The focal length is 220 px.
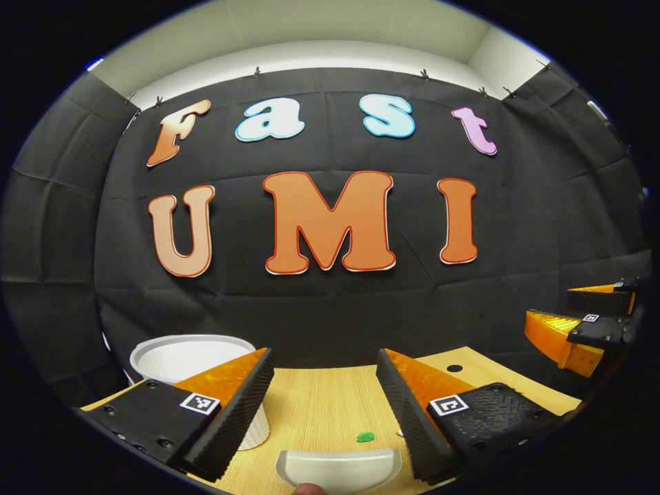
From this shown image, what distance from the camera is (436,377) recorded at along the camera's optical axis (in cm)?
8.3

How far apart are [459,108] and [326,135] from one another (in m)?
0.595

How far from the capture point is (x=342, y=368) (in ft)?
1.735

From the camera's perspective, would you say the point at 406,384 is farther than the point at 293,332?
No

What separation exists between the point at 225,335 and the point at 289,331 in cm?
18.6

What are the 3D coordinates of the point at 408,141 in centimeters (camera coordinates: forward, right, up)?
(55.9, 24.1, 36.6)

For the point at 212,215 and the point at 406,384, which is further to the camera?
the point at 212,215

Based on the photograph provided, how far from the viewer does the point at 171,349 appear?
304 mm

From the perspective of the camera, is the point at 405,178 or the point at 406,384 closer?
the point at 406,384

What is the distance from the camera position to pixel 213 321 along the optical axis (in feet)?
1.653

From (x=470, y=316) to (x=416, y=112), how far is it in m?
0.769

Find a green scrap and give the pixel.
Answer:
(366,436)

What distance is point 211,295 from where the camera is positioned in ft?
1.656

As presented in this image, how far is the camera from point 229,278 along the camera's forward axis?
0.507 metres

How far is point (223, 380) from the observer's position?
0.258ft

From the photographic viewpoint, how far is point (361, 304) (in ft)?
1.692

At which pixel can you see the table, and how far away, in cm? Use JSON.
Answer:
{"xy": [326, 405], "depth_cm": 35.9}

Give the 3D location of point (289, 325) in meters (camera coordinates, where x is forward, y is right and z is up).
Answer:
(0.512, -0.101, -0.224)

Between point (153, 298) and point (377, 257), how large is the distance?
2.235 ft
